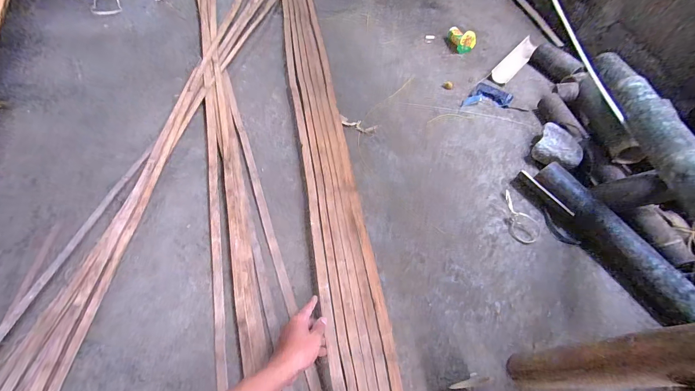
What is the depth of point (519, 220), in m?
0.72
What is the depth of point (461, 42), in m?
1.06
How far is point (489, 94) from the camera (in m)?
0.94
